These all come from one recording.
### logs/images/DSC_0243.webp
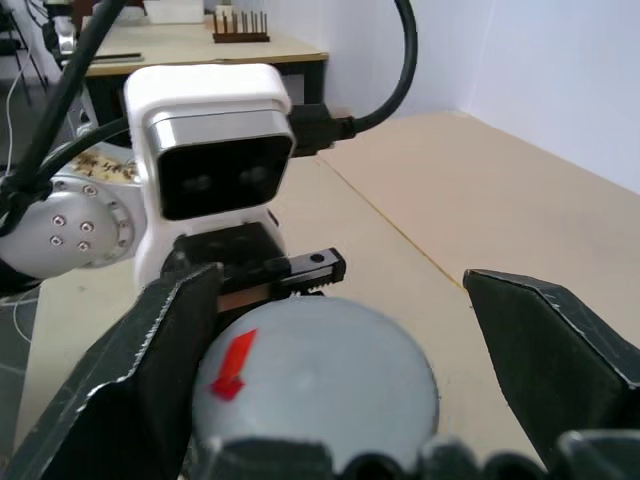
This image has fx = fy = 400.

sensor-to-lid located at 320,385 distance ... 3 in
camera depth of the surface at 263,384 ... 3 in
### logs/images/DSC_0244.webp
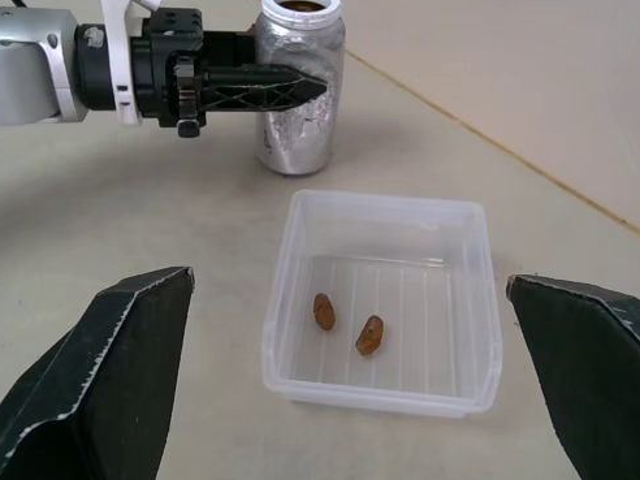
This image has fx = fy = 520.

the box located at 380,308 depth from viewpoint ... 11 in
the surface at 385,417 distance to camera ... 9 in
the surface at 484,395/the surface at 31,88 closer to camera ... The surface at 484,395
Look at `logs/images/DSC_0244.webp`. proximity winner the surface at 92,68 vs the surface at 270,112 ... The surface at 92,68
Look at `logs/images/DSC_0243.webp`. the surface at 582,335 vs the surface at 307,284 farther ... The surface at 307,284
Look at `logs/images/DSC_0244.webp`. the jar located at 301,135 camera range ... 13 in
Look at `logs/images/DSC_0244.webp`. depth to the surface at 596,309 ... 3 in
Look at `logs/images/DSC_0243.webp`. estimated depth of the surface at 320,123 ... 6 in
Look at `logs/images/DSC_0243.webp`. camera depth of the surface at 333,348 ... 3 in
